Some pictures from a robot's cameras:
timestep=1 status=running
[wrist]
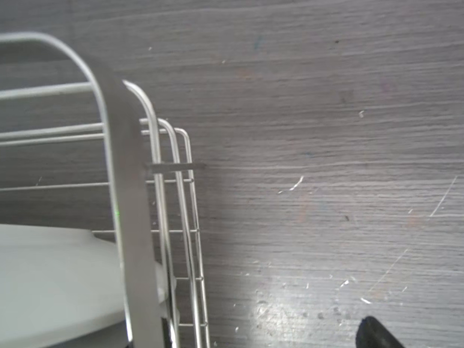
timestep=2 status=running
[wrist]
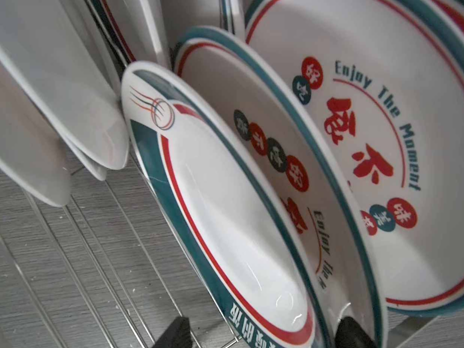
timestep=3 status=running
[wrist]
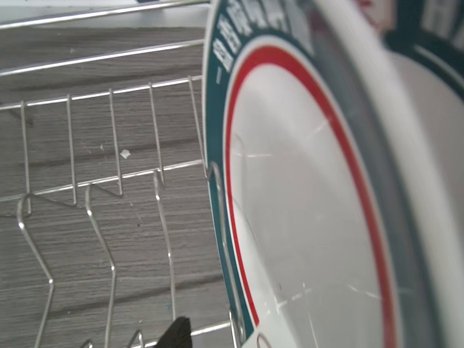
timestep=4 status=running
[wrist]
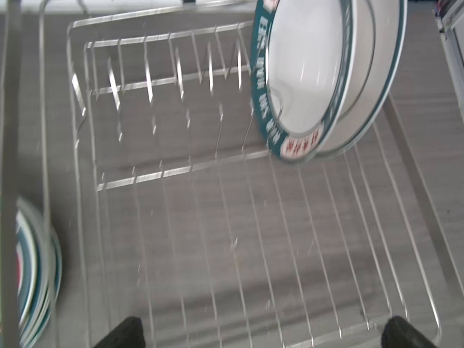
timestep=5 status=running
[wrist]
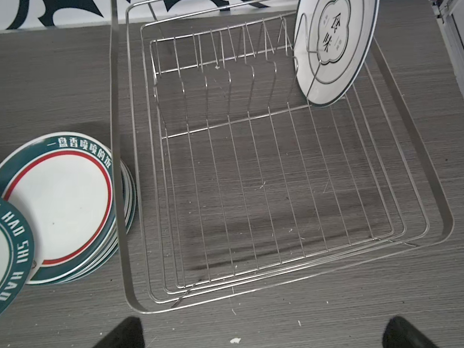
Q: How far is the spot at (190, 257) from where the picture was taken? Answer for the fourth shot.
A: 290mm
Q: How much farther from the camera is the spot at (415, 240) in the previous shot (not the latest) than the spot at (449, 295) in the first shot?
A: 135mm
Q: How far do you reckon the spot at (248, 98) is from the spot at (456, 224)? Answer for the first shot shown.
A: 154mm
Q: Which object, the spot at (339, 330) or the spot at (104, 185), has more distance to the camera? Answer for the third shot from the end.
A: The spot at (104, 185)
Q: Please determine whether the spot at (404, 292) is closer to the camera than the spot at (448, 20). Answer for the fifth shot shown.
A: Yes
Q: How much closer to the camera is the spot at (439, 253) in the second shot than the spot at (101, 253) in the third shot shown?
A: 102mm
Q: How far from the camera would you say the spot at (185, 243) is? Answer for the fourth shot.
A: 294mm
